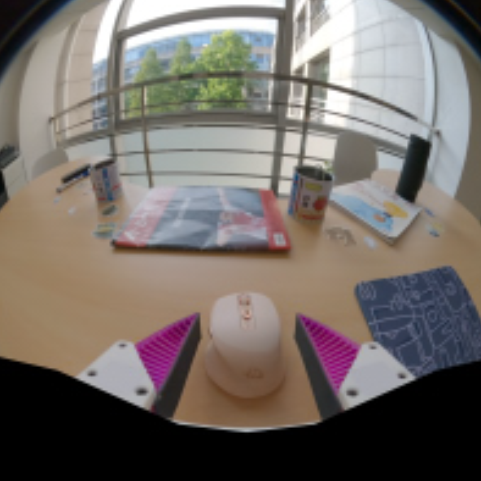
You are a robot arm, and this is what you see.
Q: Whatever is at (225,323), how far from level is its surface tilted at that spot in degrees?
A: 10 degrees
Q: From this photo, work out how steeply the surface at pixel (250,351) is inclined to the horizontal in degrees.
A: 21 degrees
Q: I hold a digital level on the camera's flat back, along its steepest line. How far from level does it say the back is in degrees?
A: 50 degrees
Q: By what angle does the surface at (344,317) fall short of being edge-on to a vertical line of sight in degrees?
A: 90 degrees
